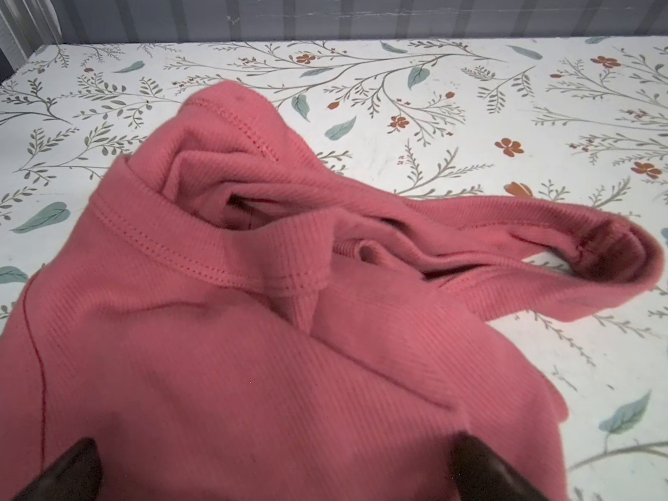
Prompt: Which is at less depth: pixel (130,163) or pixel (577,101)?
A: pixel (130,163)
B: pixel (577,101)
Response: A

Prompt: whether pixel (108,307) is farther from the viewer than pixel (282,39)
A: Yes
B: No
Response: B

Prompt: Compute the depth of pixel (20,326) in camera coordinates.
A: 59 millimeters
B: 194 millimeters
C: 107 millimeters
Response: C

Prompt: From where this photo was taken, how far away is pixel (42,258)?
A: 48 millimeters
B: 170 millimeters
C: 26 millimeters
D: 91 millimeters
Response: B

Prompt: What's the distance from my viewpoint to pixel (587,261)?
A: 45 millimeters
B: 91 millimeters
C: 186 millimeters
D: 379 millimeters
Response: C

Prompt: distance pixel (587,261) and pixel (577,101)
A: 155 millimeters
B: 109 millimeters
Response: A

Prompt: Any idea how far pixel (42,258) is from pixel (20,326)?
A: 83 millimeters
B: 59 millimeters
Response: A

